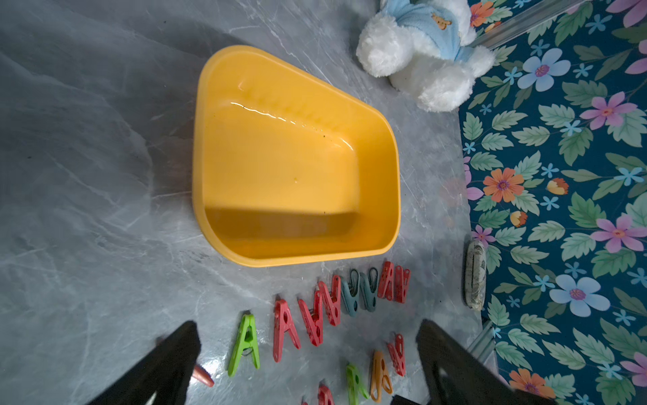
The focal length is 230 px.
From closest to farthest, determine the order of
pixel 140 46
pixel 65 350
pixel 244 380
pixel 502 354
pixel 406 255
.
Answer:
pixel 65 350 < pixel 140 46 < pixel 244 380 < pixel 406 255 < pixel 502 354

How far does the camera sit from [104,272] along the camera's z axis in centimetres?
16.7

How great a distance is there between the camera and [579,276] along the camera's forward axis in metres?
0.49

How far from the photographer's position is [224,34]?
9.52 inches

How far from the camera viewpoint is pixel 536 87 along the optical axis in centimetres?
54.0

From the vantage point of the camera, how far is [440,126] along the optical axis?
0.58 m

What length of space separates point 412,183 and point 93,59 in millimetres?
469

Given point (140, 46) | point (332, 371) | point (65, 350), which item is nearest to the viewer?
point (65, 350)

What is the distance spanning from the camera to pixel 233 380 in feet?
0.70

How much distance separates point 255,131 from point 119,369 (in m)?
0.22

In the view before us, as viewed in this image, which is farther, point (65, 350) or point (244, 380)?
point (244, 380)

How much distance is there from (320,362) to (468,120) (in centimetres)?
69.6

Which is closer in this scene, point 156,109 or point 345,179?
point 156,109

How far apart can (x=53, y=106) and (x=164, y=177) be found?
0.08 metres

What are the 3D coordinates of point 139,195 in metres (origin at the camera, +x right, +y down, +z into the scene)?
(-0.141, -0.006, 0.184)

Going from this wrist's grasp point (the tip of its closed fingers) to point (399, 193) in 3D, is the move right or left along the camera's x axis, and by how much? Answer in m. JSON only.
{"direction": "right", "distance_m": 0.105}

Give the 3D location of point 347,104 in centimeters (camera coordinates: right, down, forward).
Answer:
(3.9, -10.5, 25.6)

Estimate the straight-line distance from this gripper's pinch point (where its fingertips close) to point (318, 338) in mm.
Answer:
196

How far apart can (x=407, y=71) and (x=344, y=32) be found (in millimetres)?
119

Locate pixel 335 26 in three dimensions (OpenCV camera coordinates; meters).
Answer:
(0.034, -0.259, 0.353)

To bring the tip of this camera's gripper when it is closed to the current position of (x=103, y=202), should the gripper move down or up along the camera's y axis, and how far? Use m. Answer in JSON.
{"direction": "up", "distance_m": 0.051}

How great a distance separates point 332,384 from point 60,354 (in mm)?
264

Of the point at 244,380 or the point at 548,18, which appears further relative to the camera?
the point at 548,18

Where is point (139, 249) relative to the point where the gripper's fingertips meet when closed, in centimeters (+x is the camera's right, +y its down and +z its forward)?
(-13.9, -1.6, 8.6)

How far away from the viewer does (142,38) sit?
7.70 inches

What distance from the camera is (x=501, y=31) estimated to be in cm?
55.9

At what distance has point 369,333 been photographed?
0.34 meters
